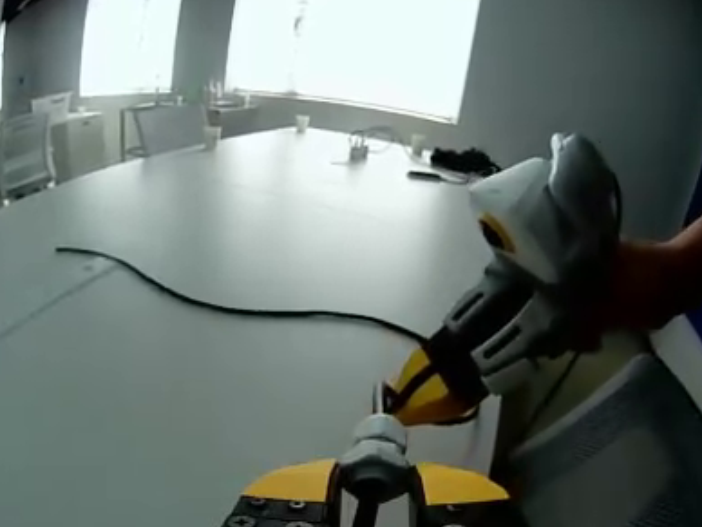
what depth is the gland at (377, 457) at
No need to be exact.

10 cm.

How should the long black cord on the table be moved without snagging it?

Lift it gently, avoiding sharp bends

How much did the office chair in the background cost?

The photo doesn't show what the chair cost, so I can't tell.

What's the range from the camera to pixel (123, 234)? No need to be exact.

63 cm.

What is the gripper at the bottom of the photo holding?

It is holding a grey and white threaded fitting between its yellow and black jaws.

